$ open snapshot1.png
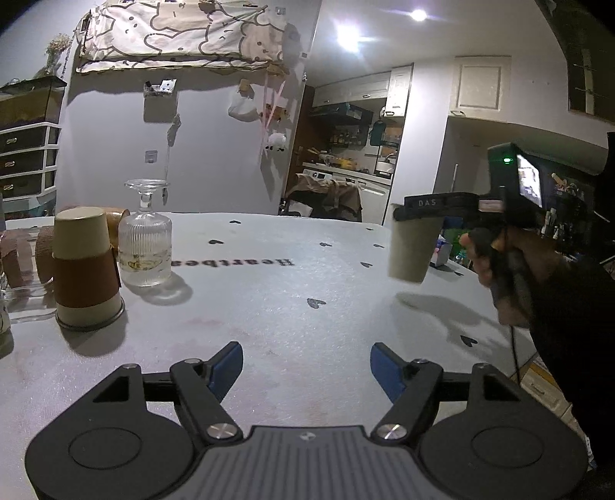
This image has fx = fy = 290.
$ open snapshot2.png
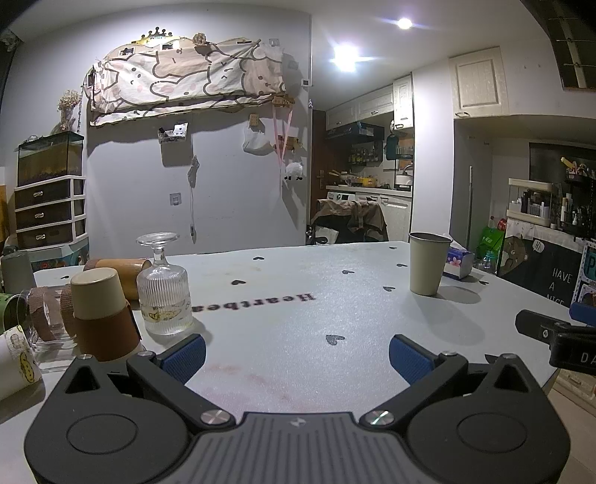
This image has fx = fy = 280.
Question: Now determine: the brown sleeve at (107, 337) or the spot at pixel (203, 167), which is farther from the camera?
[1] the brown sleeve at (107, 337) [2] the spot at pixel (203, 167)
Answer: [2]

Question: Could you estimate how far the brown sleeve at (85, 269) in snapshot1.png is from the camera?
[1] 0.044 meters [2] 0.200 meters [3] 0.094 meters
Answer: [2]

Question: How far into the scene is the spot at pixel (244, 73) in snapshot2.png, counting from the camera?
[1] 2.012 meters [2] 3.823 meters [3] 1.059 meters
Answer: [3]

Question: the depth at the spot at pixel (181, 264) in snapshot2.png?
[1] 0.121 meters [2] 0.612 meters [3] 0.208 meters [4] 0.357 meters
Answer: [2]

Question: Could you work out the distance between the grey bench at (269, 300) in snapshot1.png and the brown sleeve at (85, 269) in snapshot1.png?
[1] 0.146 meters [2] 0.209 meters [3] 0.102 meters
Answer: [2]

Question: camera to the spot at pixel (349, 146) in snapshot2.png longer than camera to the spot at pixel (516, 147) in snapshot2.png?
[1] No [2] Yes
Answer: [2]

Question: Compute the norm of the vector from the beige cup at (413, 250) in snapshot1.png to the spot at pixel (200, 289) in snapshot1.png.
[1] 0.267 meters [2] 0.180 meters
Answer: [1]

